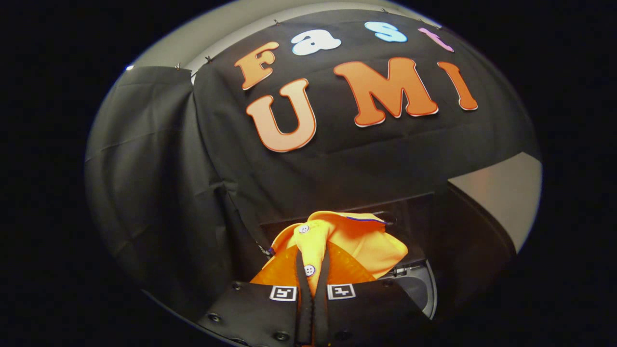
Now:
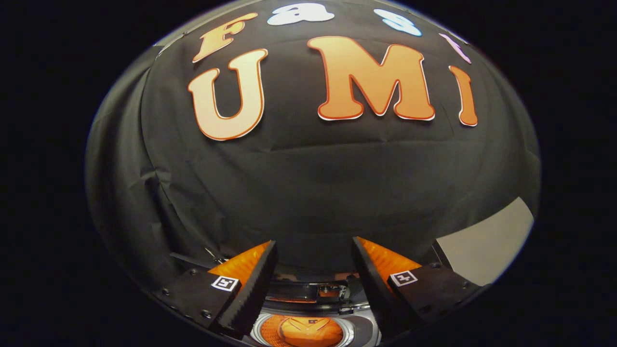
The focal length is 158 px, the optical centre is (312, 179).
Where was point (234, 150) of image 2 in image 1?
[296, 158]
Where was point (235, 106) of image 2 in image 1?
[293, 124]
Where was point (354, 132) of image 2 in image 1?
[382, 132]
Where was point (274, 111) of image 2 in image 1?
[322, 125]
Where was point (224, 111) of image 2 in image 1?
[284, 129]
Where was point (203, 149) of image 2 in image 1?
[266, 160]
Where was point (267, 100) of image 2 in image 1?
[317, 117]
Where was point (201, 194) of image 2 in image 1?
[264, 200]
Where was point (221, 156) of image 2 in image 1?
[284, 164]
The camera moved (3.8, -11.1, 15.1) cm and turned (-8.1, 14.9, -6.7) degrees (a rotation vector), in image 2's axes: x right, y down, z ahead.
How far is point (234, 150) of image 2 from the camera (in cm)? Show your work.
Same point in image 1: (296, 158)
Lens distortion: too large to triangulate
Estimated depth: about 48.1 cm
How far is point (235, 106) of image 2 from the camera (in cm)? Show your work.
Same point in image 1: (293, 124)
Lens distortion: too large to triangulate
Estimated depth: about 39.6 cm
